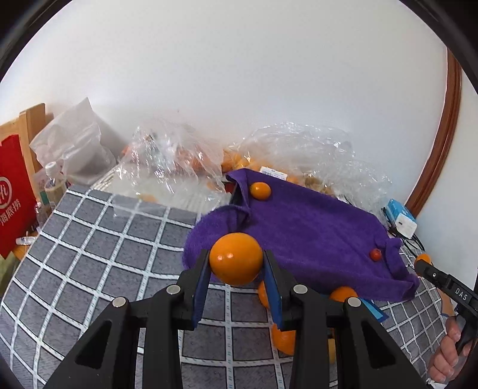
Question: Does `assert z(the round glossy orange mandarin at [236, 254]) <= z(the small oval orange fruit at [259, 291])` pass, with z the distance along the camera's optical axis? Return JSON.
Answer: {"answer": "yes"}

Question: In a depth image where larger numbers mean farther from the camera, which would have the smaller value, the round glossy orange mandarin at [236, 254] or the small oval orange fruit at [259, 291]? Return JSON.
Answer: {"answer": "the round glossy orange mandarin"}

